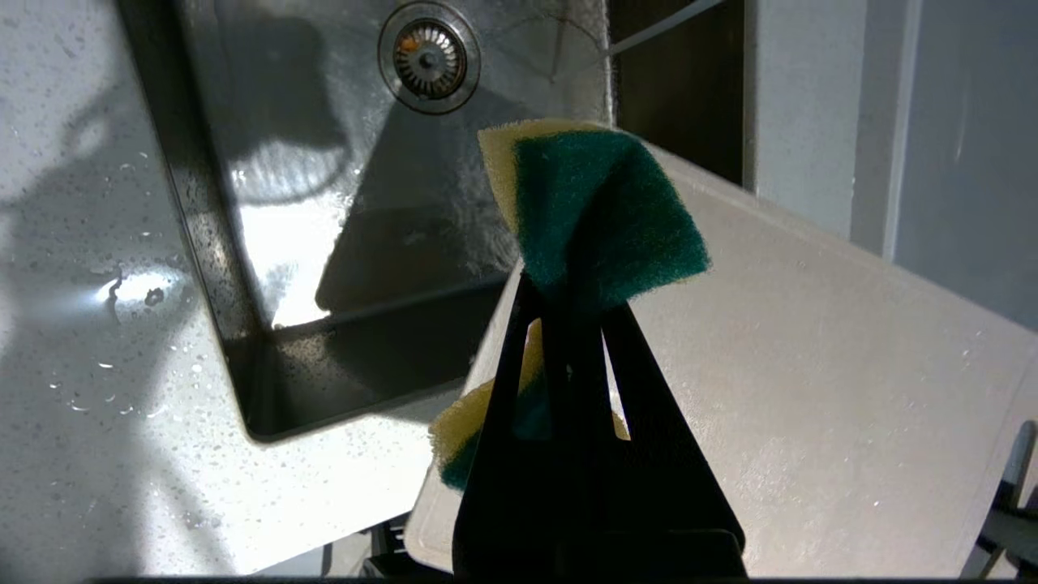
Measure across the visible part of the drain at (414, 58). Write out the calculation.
Actual size ≈ 11.3 cm
Opposite edges: (379, 58), (479, 58)
Size in the image = 479 - 379 = 100 px
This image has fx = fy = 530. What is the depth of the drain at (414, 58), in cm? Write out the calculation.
Depth = focal length × actual size / size in the image = 530 × 11.3 / 100 = 59.9 cm
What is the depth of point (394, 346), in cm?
52.7
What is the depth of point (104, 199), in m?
0.31
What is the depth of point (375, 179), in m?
0.58
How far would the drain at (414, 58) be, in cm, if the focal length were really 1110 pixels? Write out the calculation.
Depth = focal length × actual size / size in the image = 1110 × 11.3 / 100 = 125.4 cm
